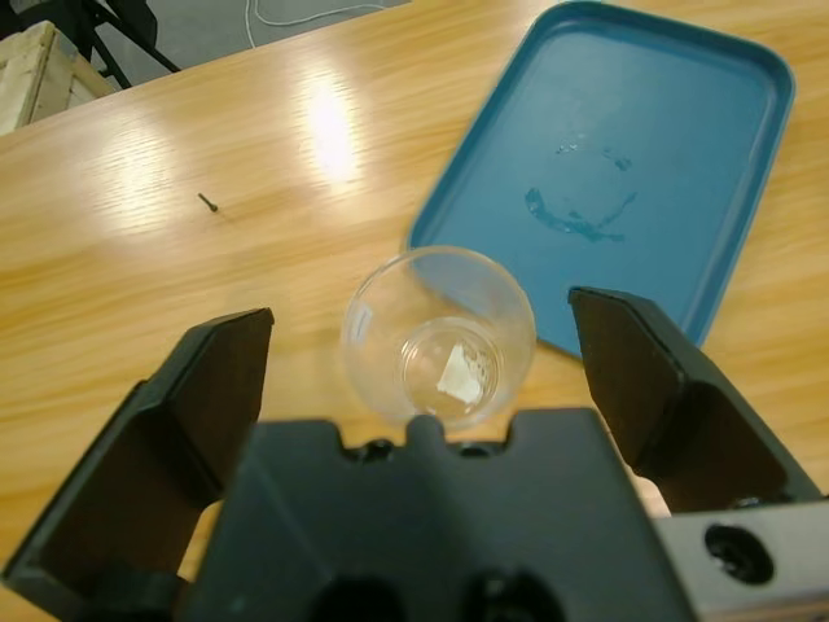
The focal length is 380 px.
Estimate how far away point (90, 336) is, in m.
0.268
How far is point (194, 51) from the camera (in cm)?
156.5
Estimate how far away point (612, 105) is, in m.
0.251
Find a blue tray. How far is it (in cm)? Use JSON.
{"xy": [612, 165], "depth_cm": 23.9}
